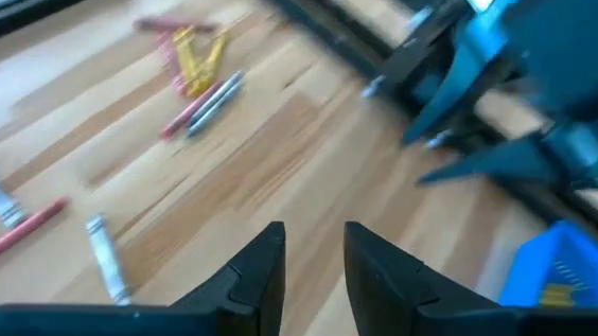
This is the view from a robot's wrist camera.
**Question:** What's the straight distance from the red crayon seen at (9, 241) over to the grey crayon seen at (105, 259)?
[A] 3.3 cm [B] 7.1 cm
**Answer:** B

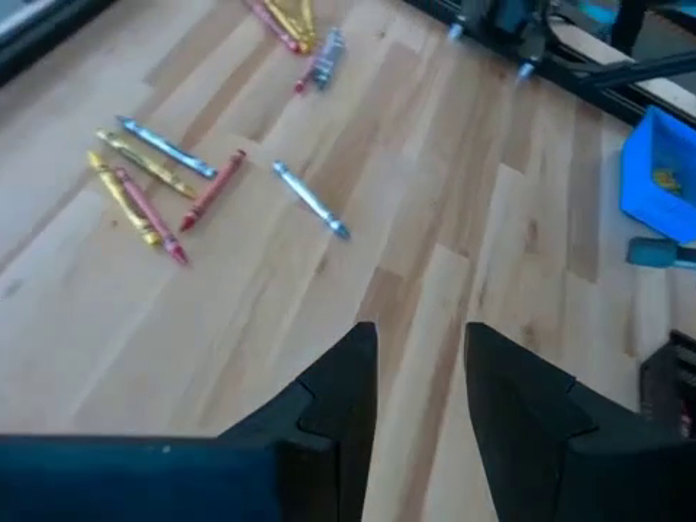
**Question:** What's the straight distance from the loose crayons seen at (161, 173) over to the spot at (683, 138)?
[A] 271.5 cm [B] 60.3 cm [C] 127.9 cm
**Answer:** B

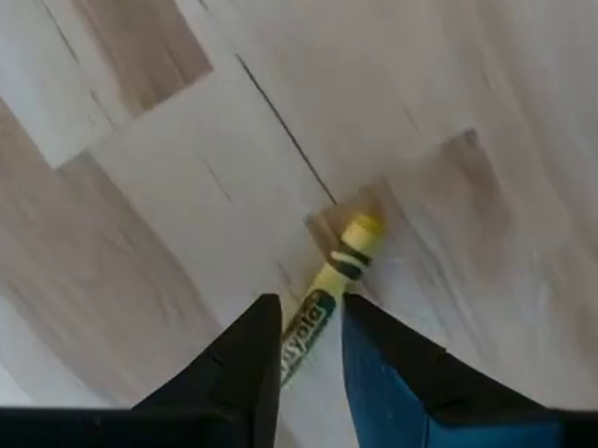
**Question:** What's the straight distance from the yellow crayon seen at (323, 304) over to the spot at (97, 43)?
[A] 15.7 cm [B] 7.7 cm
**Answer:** B

